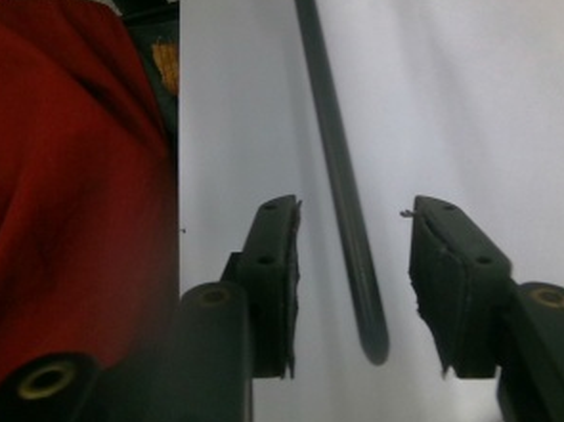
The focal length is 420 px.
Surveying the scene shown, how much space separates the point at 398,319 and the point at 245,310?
0.321 feet

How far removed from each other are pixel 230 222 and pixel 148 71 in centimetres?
15.1

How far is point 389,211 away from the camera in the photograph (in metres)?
0.158

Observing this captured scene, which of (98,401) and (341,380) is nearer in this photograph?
(98,401)

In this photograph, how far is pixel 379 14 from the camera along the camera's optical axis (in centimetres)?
16.9

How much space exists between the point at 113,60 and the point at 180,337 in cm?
24.6

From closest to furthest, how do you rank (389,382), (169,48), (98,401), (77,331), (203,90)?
(98,401)
(389,382)
(203,90)
(77,331)
(169,48)

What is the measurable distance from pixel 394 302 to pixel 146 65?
8.74 inches

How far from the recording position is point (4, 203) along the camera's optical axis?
8.63 inches

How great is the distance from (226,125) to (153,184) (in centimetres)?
6.6

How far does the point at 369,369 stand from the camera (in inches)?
6.03

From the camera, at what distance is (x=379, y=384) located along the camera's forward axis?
0.497 ft

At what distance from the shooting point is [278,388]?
16.2cm

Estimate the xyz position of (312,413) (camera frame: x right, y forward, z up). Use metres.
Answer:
(0.012, 0.157, -0.076)

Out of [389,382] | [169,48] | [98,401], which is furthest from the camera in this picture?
[169,48]

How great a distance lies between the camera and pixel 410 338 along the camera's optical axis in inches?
5.92

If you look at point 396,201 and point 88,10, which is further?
point 88,10

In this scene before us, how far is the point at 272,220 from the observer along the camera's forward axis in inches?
3.78

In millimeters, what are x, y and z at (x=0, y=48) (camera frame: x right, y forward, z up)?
(-152, 237, 89)

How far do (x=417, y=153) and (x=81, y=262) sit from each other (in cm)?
17.4

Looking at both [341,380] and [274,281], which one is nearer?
[274,281]

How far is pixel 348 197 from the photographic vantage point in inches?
6.32

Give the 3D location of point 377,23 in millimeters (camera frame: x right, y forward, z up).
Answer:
(40, 169, 78)
